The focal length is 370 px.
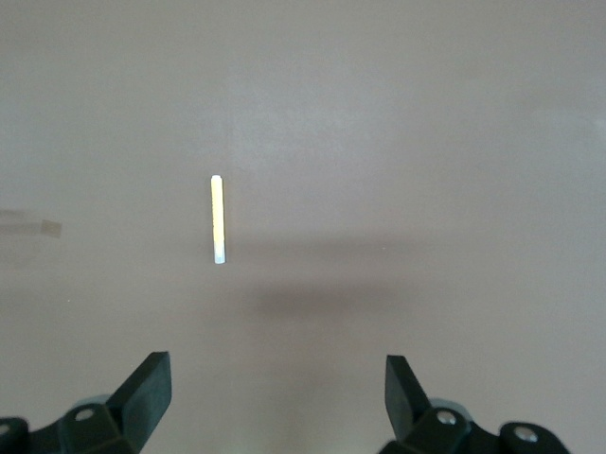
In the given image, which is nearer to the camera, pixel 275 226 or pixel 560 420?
pixel 275 226

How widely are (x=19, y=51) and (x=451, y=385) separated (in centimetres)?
83.4

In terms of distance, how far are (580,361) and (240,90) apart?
697 millimetres

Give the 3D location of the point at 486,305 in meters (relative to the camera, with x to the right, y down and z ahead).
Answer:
(0.290, 0.125, 0.584)

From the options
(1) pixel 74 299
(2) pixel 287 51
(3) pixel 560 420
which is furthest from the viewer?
(3) pixel 560 420

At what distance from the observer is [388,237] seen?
56.6 cm

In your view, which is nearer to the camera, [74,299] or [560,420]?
[74,299]

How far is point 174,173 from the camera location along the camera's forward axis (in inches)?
21.57

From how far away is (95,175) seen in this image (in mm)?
547

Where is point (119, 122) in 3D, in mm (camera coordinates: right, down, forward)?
(-274, -157, 537)

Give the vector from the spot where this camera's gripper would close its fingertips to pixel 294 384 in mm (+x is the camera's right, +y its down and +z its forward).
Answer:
(-6, 196, 435)

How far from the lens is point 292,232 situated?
563 mm

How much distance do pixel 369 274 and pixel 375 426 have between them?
0.263 meters

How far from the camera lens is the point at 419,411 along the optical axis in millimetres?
113

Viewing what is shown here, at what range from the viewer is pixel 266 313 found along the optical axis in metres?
0.581

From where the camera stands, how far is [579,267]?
0.577 metres

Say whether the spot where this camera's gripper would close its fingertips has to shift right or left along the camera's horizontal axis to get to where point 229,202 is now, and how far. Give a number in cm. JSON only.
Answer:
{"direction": "left", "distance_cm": 10.4}

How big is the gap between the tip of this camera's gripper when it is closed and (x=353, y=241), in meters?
0.413

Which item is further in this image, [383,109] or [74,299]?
[74,299]

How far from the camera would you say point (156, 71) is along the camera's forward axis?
527mm

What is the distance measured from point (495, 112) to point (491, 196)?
12.5cm

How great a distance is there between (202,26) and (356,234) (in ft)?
1.233

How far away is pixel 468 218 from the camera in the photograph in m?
0.564

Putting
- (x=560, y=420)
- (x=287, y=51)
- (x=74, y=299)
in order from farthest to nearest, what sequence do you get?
(x=560, y=420) > (x=74, y=299) > (x=287, y=51)

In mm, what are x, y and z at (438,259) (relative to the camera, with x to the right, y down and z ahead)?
(209, 49, 572)

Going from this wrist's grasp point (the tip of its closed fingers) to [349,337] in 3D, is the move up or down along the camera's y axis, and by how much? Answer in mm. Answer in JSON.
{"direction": "down", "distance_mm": 115}

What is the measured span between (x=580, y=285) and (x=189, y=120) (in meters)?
0.662
